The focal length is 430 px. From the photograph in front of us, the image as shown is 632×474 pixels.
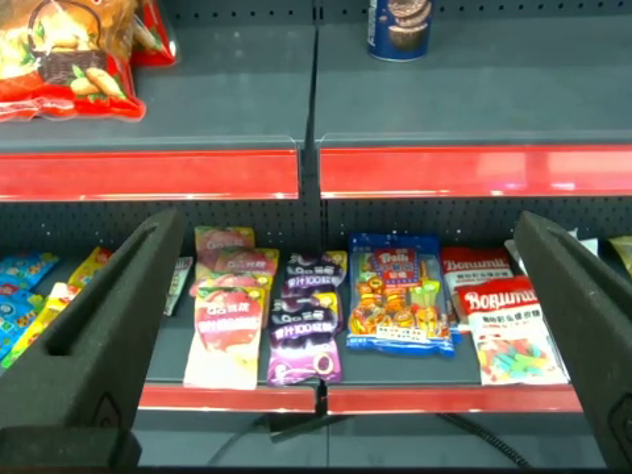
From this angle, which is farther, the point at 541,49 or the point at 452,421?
the point at 452,421

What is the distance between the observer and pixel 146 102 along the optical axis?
0.415m

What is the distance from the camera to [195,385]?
0.625 m

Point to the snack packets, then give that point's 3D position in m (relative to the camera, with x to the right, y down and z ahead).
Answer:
(292, 323), at (-0.035, 0.137, 0.683)

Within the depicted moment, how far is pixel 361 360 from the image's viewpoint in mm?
643

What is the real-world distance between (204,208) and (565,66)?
590 millimetres

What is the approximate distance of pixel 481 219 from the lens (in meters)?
0.777

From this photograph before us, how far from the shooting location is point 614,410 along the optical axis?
0.090m

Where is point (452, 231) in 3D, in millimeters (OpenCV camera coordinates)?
(253, -10, 794)

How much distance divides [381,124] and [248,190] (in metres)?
0.123

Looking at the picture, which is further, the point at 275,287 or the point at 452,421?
the point at 452,421

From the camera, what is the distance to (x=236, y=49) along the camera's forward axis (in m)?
0.508

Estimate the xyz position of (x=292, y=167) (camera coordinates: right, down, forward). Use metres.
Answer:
(-0.018, -0.055, 0.347)

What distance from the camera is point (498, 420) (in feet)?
3.071

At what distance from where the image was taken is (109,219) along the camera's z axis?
0.822 metres

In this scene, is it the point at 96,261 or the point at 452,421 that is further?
the point at 452,421

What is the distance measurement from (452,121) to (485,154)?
0.043 metres

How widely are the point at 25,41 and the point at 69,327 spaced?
1.332 ft
